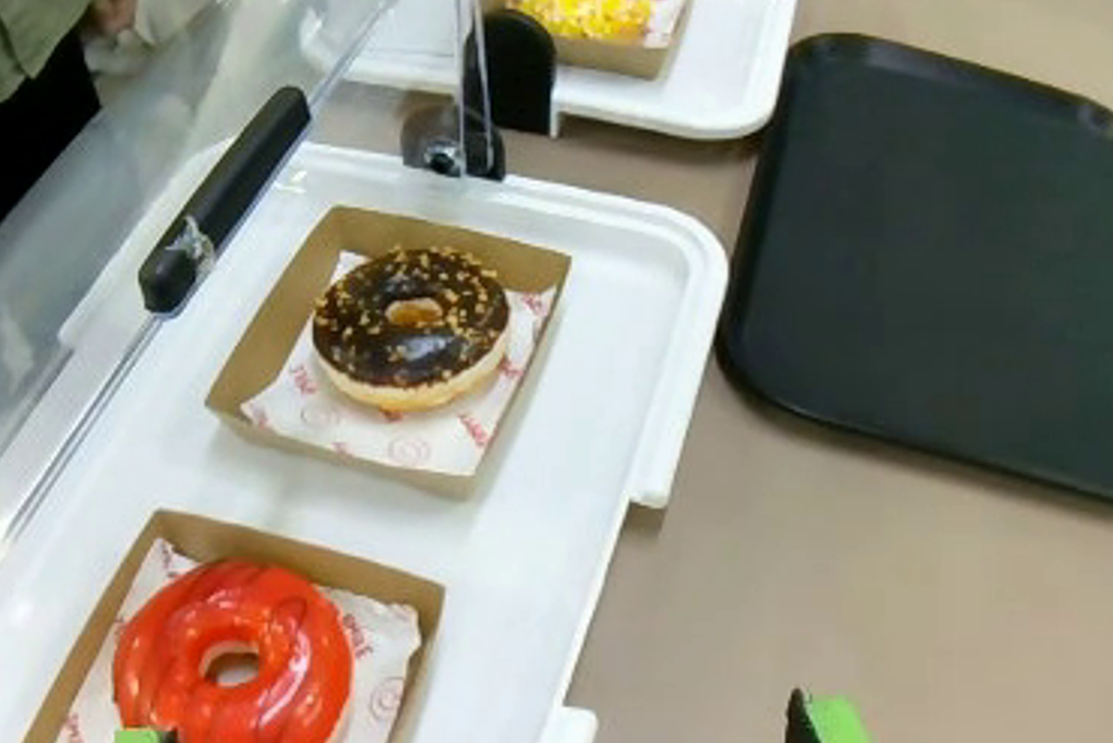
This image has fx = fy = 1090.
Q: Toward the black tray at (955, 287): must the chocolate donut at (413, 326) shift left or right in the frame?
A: right
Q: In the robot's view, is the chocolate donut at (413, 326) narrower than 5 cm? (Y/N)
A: N
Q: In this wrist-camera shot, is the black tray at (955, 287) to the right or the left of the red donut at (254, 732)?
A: right
